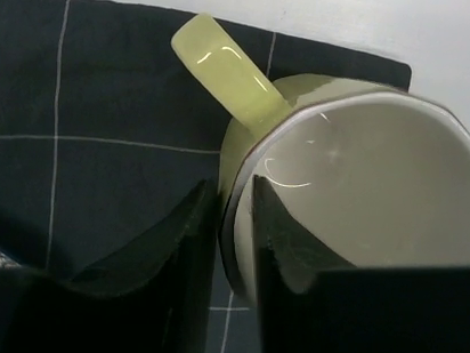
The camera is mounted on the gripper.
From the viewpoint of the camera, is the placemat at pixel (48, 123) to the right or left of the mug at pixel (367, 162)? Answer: left
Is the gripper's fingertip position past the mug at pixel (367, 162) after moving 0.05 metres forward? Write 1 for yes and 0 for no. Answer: 1
